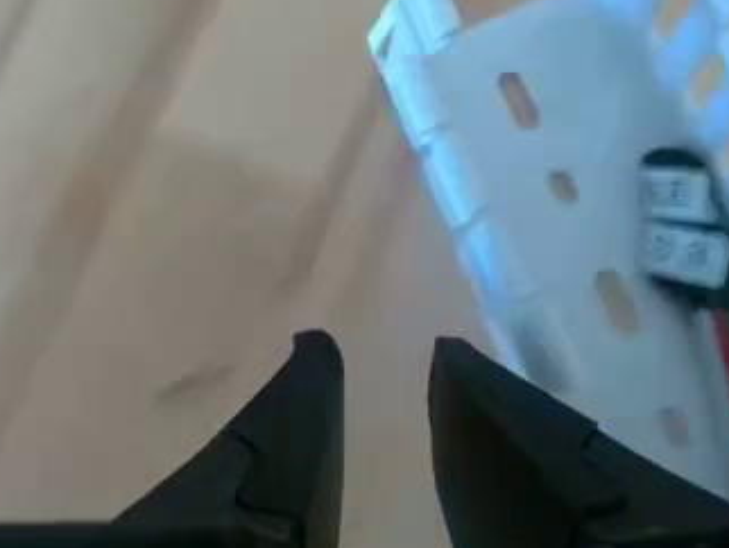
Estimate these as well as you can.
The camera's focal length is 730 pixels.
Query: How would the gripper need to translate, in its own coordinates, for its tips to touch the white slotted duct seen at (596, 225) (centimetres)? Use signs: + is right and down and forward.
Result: 3.8, -1.3, 2.8
